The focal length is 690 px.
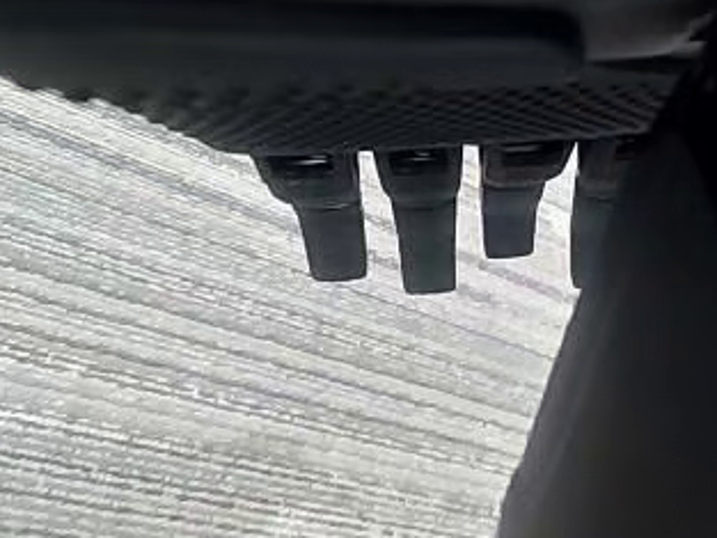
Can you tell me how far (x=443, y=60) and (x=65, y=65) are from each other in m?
0.032

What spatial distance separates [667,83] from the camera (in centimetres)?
6.2

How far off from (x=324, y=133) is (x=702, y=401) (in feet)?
0.166

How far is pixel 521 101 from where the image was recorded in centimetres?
6.9

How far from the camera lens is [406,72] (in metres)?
0.062

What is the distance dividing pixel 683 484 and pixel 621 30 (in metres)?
0.038

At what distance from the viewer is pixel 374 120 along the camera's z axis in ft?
0.254

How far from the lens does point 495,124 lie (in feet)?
0.249

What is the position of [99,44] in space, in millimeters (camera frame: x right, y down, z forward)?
(-21, -19, 60)

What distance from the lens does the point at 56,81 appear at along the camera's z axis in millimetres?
67

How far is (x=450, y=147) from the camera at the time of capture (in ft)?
0.299

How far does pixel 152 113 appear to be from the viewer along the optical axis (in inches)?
3.07

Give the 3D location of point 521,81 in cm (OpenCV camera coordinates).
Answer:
(1.5, -1.8, 6.3)

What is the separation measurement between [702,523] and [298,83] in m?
0.052

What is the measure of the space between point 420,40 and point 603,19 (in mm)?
15

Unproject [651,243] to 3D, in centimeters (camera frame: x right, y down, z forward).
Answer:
(2.5, -0.2, 5.7)

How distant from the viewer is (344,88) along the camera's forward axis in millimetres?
67
